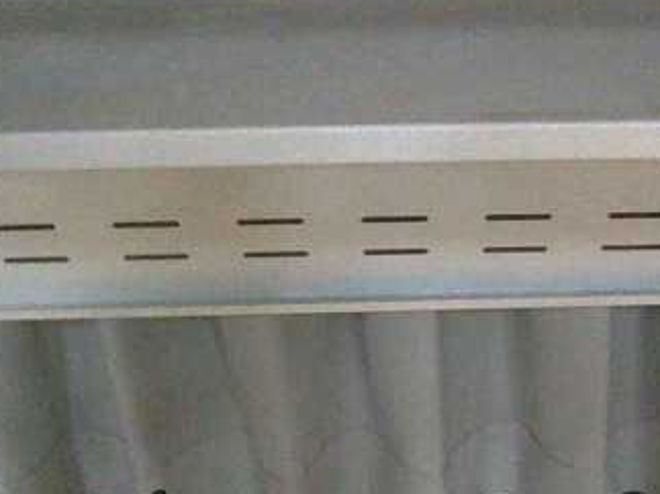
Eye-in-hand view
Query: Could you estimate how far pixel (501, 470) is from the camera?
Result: around 761 mm
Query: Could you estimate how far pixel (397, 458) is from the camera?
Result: around 764 mm
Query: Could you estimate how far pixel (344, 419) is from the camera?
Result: around 796 mm
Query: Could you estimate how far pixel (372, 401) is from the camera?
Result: around 793 mm
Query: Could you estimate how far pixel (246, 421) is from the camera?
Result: around 759 mm
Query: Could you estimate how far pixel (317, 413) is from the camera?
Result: around 768 mm
